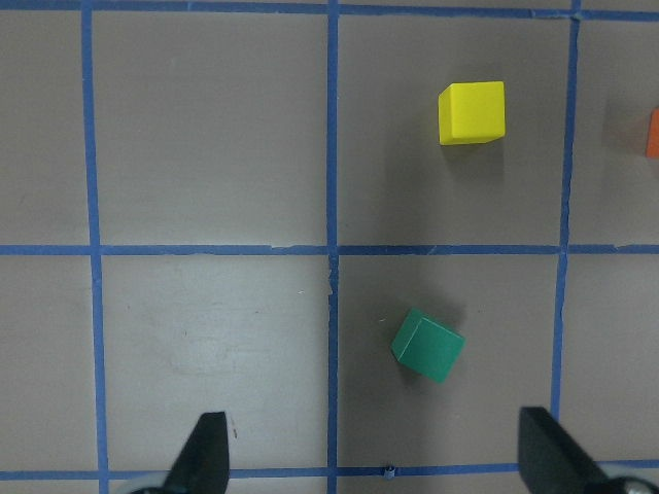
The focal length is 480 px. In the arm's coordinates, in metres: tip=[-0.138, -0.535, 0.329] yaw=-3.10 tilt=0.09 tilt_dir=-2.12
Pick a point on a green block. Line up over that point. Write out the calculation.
Green block: pixel (426, 347)
Where the gripper would land: (331, 291)
Offset right in the picture: about 0.087 m
Offset up in the picture: about -0.050 m
Picture right, in the arm's axes = (cos(yaw), sin(yaw)) = (cos(-3.10), sin(-3.10)) = (-0.999, -0.042)
Picture up, in the arm's axes = (-sin(yaw), cos(yaw)) = (0.042, -0.999)
Move = offset right * picture right + offset up * picture up = 0.087 * (-0.999, -0.042) + (-0.050) * (0.042, -0.999) = (-0.089, 0.046) m
New position = tip + move = (-0.138, -0.535) + (-0.089, 0.046) = (-0.227, -0.489) m
Length of the move = sqrt((-0.089)^2 + 0.046^2) = 0.100 m
Lined up already (within 0.02 m)? 0.100 >= 0.02, so no
